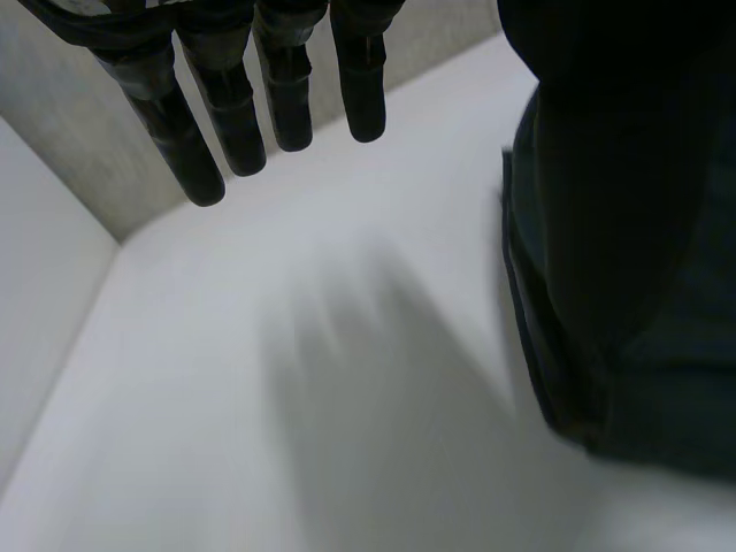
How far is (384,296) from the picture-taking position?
0.985 ft

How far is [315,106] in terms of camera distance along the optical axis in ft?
1.867

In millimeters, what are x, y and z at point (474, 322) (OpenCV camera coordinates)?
(62, 25, 266)

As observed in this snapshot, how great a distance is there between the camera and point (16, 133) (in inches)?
19.94

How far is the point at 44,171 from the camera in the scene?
529mm

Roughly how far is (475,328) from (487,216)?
10.1cm

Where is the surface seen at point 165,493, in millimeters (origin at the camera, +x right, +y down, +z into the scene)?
(-114, 120, 250)

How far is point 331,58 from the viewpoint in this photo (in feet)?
1.786

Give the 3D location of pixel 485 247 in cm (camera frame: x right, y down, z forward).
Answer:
(7.9, -2.2, 30.5)

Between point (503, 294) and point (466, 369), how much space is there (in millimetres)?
56

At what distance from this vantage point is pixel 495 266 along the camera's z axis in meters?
0.291

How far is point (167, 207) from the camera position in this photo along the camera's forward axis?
0.594 meters

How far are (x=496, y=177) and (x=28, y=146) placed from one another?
1.735 feet

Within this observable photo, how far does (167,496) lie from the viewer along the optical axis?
0.249 m

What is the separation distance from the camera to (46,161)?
53.0 cm
